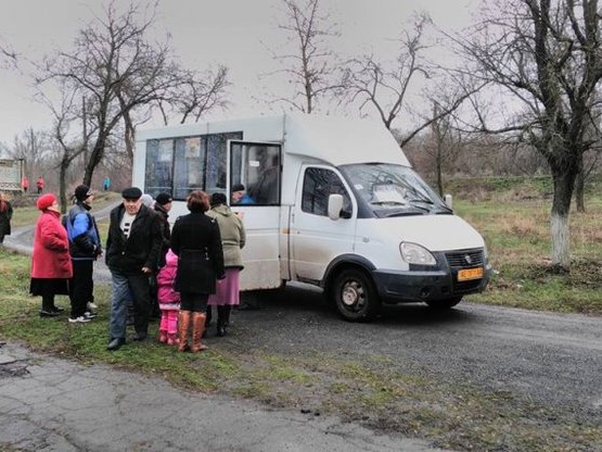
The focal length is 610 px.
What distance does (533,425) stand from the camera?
4.66 meters

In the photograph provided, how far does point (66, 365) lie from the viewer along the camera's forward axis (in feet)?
20.2

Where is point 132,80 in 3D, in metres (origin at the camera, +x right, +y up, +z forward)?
(-5.79, 4.98, 20.89)

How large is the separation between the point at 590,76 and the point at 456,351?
6385 millimetres

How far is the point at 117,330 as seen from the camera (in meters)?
6.72

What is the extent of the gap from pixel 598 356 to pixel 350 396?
3.09 meters

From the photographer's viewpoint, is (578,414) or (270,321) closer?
(578,414)

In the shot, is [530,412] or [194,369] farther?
[194,369]

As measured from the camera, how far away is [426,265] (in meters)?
7.65

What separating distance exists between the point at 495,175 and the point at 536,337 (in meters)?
52.5

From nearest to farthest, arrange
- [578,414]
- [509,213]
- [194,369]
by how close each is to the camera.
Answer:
[578,414] → [194,369] → [509,213]

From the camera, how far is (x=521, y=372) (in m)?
6.03

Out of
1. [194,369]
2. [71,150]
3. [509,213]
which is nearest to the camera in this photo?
[194,369]

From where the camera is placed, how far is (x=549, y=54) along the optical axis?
1109cm

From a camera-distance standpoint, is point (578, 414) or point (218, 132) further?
point (218, 132)

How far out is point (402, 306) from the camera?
30.7 feet

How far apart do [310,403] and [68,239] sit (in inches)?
173

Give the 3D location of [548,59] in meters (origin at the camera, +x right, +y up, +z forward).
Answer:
(4.40, 2.97, 10.97)

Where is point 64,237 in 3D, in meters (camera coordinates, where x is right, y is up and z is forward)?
(-3.13, -0.15, 8.02)

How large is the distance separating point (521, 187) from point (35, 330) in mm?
49559

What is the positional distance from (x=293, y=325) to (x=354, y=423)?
355 centimetres

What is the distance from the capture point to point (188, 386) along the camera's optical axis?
217 inches

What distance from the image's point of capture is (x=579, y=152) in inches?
450
